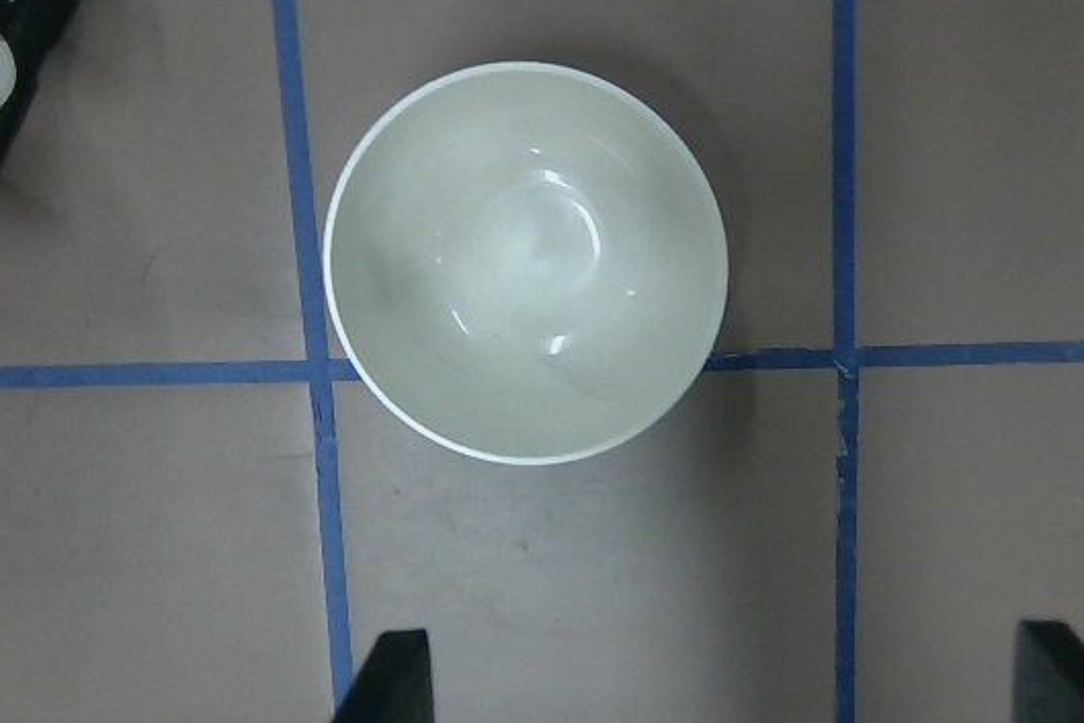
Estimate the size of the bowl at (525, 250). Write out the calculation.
Real size ≈ 15.7 cm
Opposite edges: (324, 263), (726, 263)
Apparent size = 726 − 324 = 402 px
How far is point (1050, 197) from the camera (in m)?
0.427
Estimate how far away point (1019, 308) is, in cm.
43.5
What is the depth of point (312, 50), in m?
0.407
